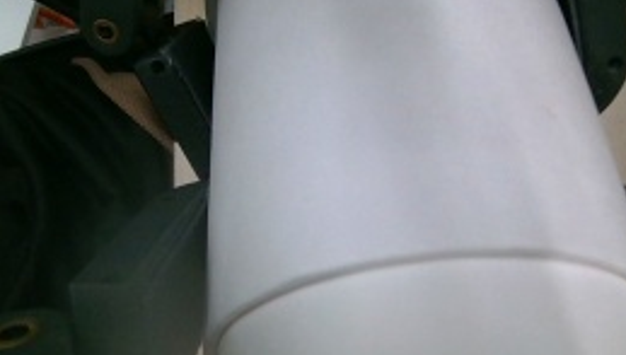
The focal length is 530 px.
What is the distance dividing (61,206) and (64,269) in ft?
0.10

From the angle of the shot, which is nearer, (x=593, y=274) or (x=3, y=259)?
(x=593, y=274)

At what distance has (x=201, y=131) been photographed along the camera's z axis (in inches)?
4.34

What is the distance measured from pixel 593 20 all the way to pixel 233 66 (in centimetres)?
6.3

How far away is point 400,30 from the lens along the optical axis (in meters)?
0.07

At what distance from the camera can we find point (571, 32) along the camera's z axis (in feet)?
0.31

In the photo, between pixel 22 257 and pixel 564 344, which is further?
pixel 22 257

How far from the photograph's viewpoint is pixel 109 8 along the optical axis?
97 mm

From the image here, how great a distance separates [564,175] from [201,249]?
0.05 meters

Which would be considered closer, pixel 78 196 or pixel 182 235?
pixel 182 235

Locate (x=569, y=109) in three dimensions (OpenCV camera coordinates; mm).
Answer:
(33, -9, 66)

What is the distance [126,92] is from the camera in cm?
32.3

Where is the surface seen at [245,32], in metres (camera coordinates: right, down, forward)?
(-0.010, -0.022, 0.081)

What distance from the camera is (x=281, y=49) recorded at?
0.07 m

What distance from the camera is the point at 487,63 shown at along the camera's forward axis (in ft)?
0.21

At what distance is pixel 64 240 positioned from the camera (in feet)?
0.83

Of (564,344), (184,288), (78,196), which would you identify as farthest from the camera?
(78,196)

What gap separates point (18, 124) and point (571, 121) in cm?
28.7

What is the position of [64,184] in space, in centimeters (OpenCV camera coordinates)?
(-12.2, 0.4, 26.9)

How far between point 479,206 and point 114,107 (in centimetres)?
29.7

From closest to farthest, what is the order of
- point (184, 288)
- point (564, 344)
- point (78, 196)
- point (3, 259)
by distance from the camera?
point (564, 344) → point (184, 288) → point (3, 259) → point (78, 196)

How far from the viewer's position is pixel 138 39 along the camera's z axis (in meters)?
0.10
